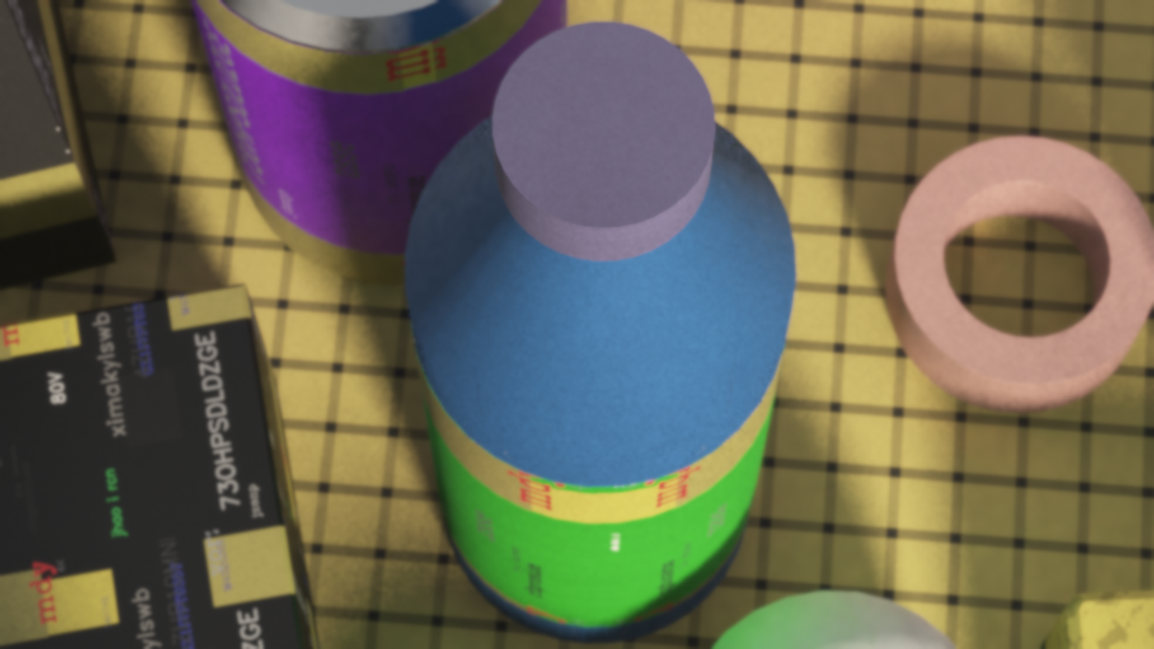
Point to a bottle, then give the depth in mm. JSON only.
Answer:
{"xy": [598, 336], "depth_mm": 429}

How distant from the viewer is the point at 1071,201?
0.58 m

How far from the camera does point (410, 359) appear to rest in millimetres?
589

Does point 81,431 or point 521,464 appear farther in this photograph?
point 81,431

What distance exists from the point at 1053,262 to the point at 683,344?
17.9cm

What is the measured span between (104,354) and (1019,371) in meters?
0.17

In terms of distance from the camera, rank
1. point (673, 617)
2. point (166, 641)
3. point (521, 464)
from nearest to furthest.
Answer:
point (521, 464)
point (166, 641)
point (673, 617)

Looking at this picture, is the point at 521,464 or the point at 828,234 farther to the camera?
the point at 828,234

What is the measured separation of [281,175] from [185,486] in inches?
2.57

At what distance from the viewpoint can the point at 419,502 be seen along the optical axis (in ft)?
1.90

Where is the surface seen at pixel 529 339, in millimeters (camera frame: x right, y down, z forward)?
(-7, 2, 433)

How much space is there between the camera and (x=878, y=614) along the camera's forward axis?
1.720ft

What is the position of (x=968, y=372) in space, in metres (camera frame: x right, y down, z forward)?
(0.074, 0.009, 0.570)

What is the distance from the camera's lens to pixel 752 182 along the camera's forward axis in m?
0.45

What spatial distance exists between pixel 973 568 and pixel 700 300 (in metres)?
0.16

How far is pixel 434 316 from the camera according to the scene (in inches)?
17.63

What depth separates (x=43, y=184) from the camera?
0.55 m

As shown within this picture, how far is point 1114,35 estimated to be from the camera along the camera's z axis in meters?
0.61
